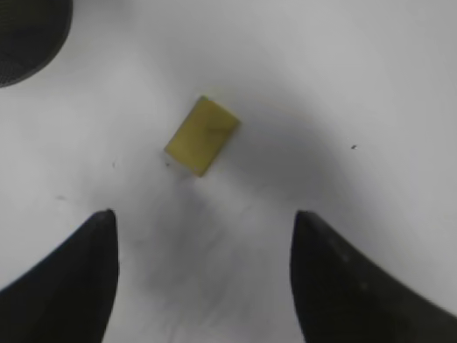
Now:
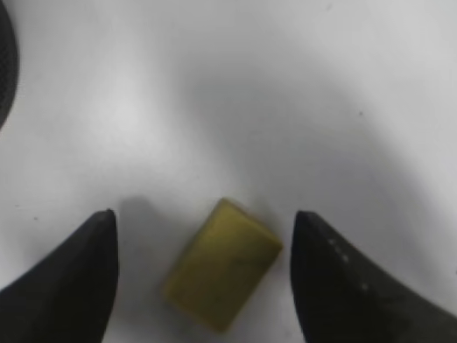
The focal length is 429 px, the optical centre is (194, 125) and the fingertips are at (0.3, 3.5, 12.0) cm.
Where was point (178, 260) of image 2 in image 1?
[173, 136]
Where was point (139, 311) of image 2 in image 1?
[149, 171]
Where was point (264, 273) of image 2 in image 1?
[228, 139]
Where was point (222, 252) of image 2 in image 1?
[200, 124]
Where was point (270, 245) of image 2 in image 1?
[231, 119]
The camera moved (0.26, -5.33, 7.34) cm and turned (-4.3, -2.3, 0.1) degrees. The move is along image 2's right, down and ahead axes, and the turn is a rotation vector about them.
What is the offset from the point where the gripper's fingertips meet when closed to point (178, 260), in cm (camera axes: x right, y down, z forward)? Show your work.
In image 1: (173, 136)
Lens distortion: small
Corrected for the turn = (173, 136) rotated by (4.3, 2.3, -0.1) degrees = (190, 104)
Shift in y = 104 - 260 = -156 px
Pixels from centre = 104 - 125 = -21 px
Depth = (focal length * move down - pixels from centre * move ahead) / shift = (429 * (-5.33) - (-21) * 7.34) / (-156) = (-2286.57 - (-154.14)) / (-156) = -2132.43 / (-156) = 13.7 cm
Right of the camera = (x - centre x) * depth / focal length = (178 - 194) * 13.7 / 429 = -0.5 cm
Down from the camera = (y - centre y) * depth / focal length = (260 - 125) * 13.7 / 429 = 4.3 cm
Offset = (right, down, depth) - fingertips = (-0.5, 4.3, 13.7) - (0.3, 3.5, 12.0) = (-0.8, 0.8, 1.7) cm
Between the fingers? maybe
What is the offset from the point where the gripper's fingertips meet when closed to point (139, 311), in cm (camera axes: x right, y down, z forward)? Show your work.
In image 1: (149, 171)
Lens distortion: small
Corrected for the turn = (149, 171) rotated by (4.3, 2.3, -0.1) degrees = (167, 139)
Shift in y = 139 - 311 = -172 px
Pixels from centre = 139 - 125 = 14 px
Depth = (focal length * move down - pixels from centre * move ahead) / shift = (429 * (-5.33) - 14 * 7.34) / (-172) = (-2286.57 - 102.76) / (-172) = -2389.33 / (-172) = 13.9 cm
Right of the camera = (x - centre x) * depth / focal length = (139 - 194) * 13.9 / 429 = -1.8 cm
Down from the camera = (y - centre y) * depth / focal length = (311 - 125) * 13.9 / 429 = 6.0 cm
Offset = (right, down, depth) - fingertips = (-1.8, 6.0, 13.9) - (0.3, 3.5, 12.0) = (-2.1, 2.5, 1.9) cm
Between the fingers? no
